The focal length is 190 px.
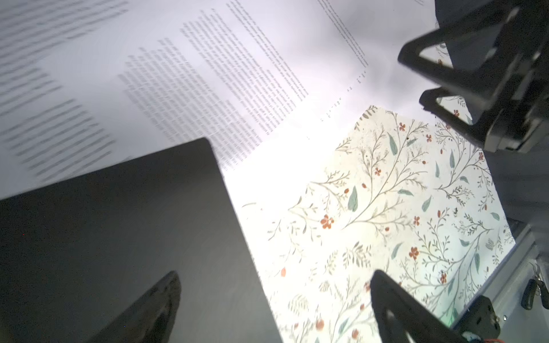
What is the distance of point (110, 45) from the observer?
18.4 centimetres

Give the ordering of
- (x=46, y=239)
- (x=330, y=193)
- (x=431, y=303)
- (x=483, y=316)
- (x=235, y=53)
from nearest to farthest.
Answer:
1. (x=46, y=239)
2. (x=235, y=53)
3. (x=330, y=193)
4. (x=431, y=303)
5. (x=483, y=316)

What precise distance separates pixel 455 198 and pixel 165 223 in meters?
0.451

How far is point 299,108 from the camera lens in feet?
0.815

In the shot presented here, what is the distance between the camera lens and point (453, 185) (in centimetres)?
33.9

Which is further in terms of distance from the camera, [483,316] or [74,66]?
[483,316]

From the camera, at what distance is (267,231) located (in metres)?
0.223

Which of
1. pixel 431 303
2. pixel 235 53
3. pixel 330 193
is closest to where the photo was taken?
pixel 235 53

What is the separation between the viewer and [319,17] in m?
0.269

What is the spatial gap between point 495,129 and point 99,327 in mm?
366

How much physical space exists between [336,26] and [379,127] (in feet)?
0.494

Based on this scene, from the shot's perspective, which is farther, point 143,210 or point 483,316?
point 483,316

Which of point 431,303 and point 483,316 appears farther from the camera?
point 483,316

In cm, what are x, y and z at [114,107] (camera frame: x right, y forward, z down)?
(-15.1, 18.2, -5.7)

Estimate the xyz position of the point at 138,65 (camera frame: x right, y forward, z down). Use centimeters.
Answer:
(-13.5, 19.1, -9.9)

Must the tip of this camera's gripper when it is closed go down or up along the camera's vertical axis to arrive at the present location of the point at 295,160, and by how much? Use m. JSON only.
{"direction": "up", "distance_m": 0.064}

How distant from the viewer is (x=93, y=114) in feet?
0.578

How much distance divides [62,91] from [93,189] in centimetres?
8.6

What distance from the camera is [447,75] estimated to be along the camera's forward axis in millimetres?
137

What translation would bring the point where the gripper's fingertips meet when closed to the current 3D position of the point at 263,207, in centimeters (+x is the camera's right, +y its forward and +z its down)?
(-1.2, 12.9, -1.2)

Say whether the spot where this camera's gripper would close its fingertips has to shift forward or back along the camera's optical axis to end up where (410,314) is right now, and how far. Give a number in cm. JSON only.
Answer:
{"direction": "back", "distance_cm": 2.6}

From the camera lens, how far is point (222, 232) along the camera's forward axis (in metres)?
0.205

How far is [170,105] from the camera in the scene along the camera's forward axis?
0.198m

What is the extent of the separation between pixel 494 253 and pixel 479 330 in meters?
0.134

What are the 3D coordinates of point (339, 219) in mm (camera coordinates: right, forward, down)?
(87, 257, 60)

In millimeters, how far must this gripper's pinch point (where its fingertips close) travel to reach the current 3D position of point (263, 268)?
135

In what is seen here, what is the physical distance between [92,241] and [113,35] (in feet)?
0.593
